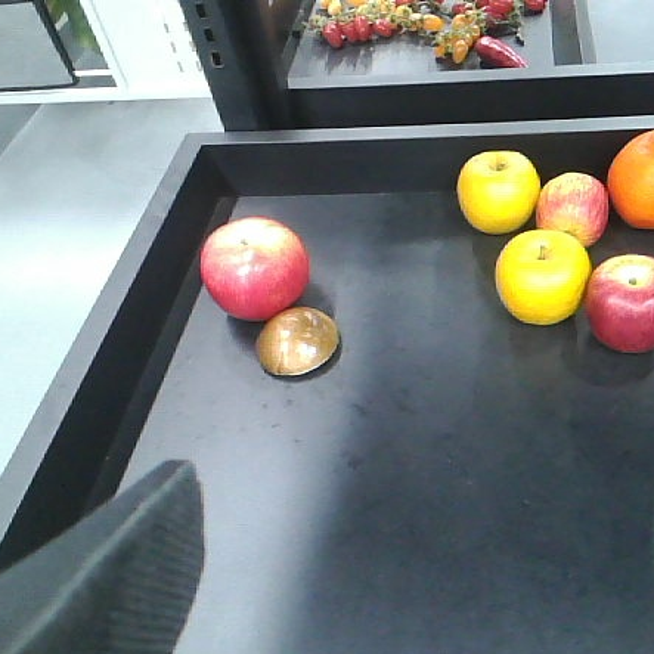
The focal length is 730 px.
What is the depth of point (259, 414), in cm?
59.9
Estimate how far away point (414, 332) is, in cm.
64.9
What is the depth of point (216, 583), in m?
0.500
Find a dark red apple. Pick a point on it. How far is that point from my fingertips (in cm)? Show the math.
Where the fingertips would meet: at (429, 504), depth ≈ 12.0 cm
Dark red apple: at (253, 259), depth ≈ 62.0 cm
Forward = object depth − fingertip depth = 62.0 − 12.0 = 50.0 cm
Right of the fingertips ≈ -14.8 cm
Down from the fingertips ≈ -8.3 cm
Total distance = √(forward² + right² + down²) = √(50.0² + (-14.8)² + (-8.3)²) = 52.8 cm
